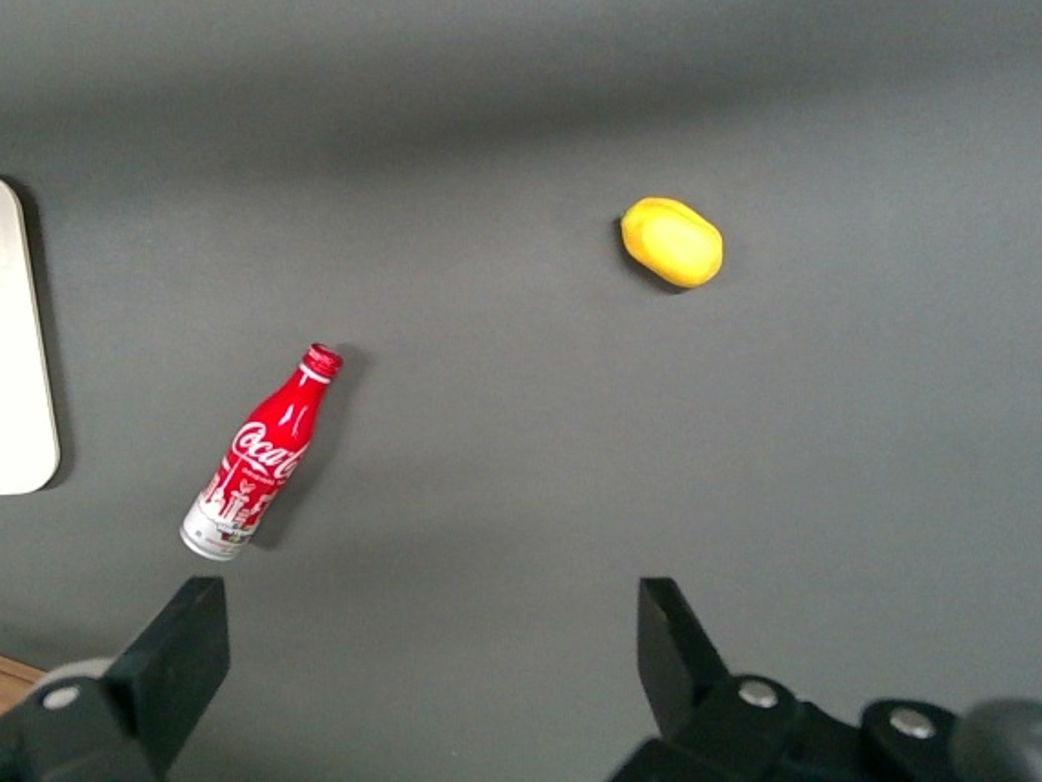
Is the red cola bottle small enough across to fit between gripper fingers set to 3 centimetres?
no
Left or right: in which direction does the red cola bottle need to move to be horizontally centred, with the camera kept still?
right
